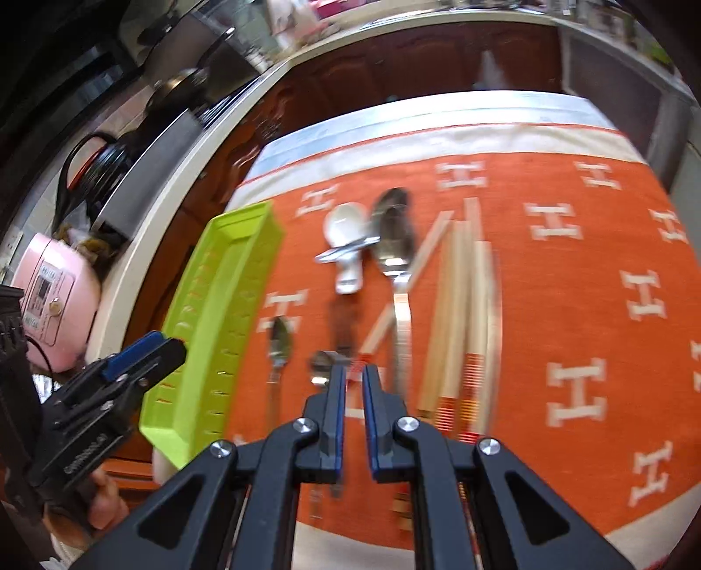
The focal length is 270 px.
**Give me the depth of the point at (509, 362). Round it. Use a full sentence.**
In camera coordinates, the point at (509, 362) has a depth of 16 cm.

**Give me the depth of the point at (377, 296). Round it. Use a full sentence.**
In camera coordinates, the point at (377, 296) has a depth of 22 cm.

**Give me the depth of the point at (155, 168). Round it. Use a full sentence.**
In camera coordinates, the point at (155, 168) has a depth of 38 cm.

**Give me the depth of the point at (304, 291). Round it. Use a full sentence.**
In camera coordinates, the point at (304, 291) has a depth of 26 cm.

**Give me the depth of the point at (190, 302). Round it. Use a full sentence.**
In camera coordinates, the point at (190, 302) has a depth of 30 cm.

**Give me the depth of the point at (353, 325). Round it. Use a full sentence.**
In camera coordinates, the point at (353, 325) has a depth of 22 cm.

